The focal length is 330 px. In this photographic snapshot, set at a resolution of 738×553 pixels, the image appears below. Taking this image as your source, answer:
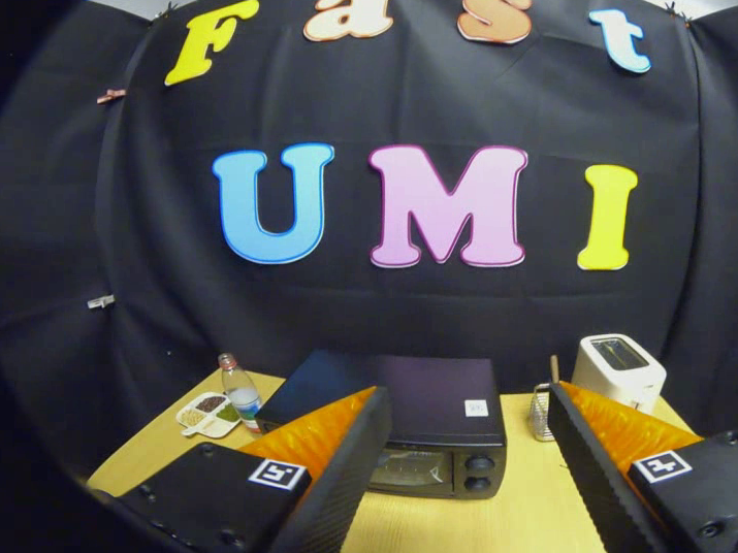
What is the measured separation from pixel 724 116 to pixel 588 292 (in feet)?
2.372

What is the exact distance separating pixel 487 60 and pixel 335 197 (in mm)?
516

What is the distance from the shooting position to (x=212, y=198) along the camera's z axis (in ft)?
2.621

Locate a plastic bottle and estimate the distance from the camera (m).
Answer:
(242, 392), 0.575 m

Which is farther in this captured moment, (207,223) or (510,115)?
(207,223)

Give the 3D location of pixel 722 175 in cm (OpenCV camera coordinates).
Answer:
(88.5, -28.9, 44.3)

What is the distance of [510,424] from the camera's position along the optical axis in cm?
63.1

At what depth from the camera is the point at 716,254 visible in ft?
1.646

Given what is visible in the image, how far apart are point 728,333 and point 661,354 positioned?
259 mm

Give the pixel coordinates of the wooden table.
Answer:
(460, 541)

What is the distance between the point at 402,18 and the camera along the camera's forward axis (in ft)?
1.891

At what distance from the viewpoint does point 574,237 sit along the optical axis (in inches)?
26.10

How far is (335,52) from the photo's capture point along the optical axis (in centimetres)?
63.4

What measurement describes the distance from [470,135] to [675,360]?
0.962 meters

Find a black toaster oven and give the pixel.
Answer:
(429, 432)

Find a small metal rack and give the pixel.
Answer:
(542, 416)

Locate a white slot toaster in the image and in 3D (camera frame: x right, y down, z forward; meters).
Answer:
(619,369), at (0.465, 0.230, 0.488)

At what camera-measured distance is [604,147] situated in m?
0.579

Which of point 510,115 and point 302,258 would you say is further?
point 302,258

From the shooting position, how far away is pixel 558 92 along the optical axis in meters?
0.563

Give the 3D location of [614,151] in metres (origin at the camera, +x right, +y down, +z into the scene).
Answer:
(0.565, -0.344, 0.575)
